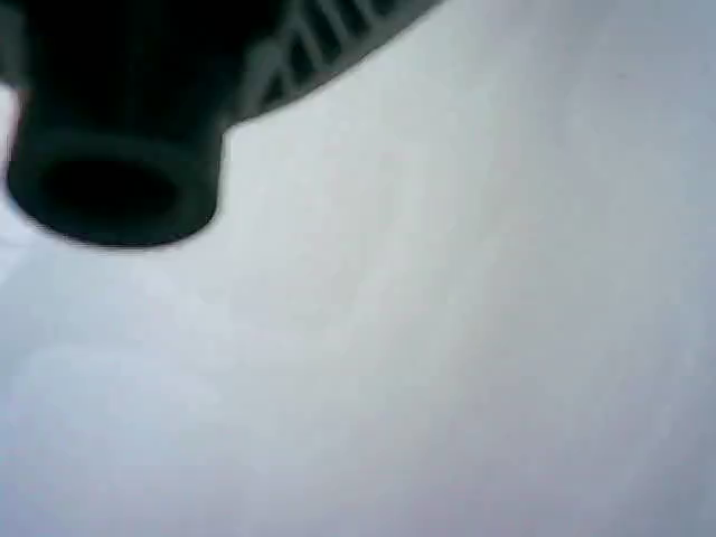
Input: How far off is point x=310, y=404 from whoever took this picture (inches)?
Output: Approximately 10.2 in
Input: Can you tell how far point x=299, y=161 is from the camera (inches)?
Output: Approximately 9.4 in
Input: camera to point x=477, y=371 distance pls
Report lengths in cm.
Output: Approximately 25.8 cm
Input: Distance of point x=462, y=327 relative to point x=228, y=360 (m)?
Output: Approximately 0.118 m
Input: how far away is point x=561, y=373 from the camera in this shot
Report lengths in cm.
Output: Approximately 25.9 cm
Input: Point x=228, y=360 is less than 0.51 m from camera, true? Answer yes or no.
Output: Yes
